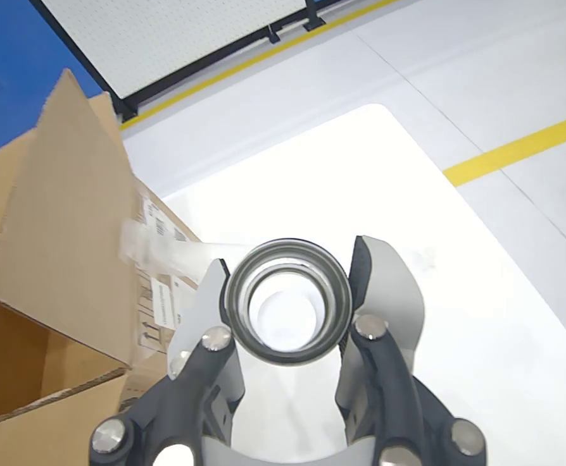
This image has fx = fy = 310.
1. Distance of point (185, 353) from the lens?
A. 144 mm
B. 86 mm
B. 86 mm
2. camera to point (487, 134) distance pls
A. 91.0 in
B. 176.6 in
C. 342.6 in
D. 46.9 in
D. 46.9 in
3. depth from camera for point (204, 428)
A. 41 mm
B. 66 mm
B. 66 mm
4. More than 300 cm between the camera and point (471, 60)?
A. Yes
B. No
B. No
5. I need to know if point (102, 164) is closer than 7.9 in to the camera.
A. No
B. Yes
A. No
